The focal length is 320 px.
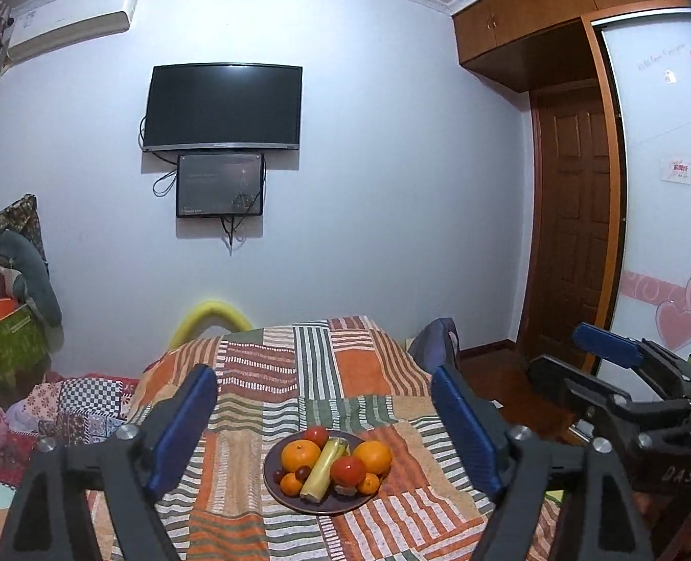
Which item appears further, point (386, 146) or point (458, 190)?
point (458, 190)

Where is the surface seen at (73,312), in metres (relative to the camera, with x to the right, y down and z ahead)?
(-1.361, 0.161, 1.135)

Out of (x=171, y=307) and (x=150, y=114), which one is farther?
(x=171, y=307)

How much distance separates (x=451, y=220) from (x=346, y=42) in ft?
4.00

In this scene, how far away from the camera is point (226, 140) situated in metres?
1.22

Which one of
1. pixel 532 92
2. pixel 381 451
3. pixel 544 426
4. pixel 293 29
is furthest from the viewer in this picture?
pixel 532 92

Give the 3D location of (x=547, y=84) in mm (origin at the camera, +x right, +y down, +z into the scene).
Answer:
(1470, -1393, 1561)

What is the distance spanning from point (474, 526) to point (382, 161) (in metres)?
1.60

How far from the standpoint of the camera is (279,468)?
43.4 centimetres

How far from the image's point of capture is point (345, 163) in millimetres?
1513

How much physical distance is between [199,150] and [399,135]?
1.05 m

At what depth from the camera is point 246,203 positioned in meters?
1.30

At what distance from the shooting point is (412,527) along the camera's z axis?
1.057 feet

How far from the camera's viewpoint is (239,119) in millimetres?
1216

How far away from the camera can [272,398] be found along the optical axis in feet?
2.07

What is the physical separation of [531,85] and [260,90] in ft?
6.19

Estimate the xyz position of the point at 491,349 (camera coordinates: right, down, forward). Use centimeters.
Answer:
(114.2, 52.8, 222.1)

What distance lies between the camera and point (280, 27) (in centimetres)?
122.2

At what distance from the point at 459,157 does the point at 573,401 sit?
1.95m

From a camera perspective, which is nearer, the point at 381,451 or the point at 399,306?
the point at 381,451

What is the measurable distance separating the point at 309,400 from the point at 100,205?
4.313 ft

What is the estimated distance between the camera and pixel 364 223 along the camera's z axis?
161.7 centimetres

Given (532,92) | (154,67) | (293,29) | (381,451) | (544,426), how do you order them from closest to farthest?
(381,451)
(154,67)
(293,29)
(544,426)
(532,92)
